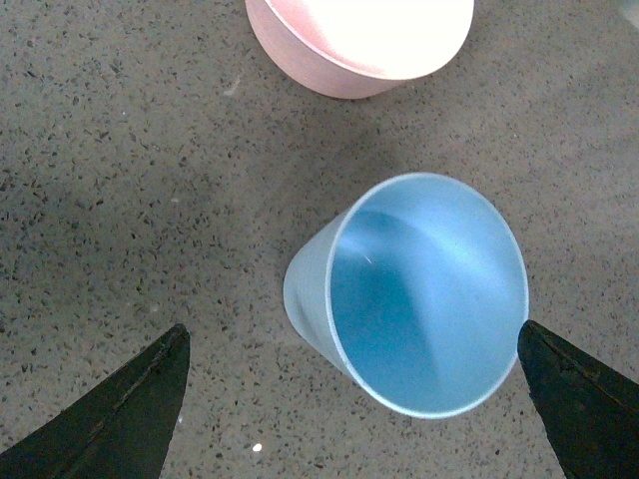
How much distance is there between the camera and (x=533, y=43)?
0.936 feet

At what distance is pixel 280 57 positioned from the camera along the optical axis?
189mm

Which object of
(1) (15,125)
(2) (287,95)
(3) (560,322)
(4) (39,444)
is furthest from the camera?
(3) (560,322)

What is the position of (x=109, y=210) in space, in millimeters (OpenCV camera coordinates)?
(-88, -14, 166)

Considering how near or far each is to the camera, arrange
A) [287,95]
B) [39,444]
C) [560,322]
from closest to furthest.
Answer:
1. [39,444]
2. [287,95]
3. [560,322]

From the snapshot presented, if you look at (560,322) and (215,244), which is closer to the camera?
(215,244)

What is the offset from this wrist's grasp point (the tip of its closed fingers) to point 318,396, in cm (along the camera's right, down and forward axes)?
(-0.9, 5.0, 8.7)

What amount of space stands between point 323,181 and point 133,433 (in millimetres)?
153

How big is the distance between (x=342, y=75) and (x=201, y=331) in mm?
129

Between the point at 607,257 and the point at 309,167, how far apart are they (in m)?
0.23

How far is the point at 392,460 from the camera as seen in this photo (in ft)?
0.65

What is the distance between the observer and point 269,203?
0.19m

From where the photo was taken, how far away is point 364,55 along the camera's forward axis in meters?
0.22

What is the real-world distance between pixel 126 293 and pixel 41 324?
3.1 centimetres

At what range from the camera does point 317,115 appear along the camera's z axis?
0.686ft

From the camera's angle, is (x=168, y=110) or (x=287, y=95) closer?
(x=168, y=110)

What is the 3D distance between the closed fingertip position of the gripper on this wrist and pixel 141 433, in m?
0.05

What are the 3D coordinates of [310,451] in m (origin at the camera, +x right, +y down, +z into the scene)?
(-0.005, 0.096, 0.182)

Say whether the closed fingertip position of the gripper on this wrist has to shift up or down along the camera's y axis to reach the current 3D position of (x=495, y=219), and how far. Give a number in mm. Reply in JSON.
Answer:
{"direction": "up", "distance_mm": 31}

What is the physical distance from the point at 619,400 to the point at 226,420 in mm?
146

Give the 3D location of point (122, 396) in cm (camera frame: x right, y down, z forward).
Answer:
(-3.6, 2.8, 7.1)

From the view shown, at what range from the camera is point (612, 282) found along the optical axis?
0.28m

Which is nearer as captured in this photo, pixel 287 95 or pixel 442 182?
pixel 442 182

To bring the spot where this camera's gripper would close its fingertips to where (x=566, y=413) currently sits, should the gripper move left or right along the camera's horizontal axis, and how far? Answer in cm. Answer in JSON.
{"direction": "right", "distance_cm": 4.4}

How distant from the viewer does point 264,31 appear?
0.18m

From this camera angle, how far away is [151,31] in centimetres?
18.4

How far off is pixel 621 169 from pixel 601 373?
0.972 feet
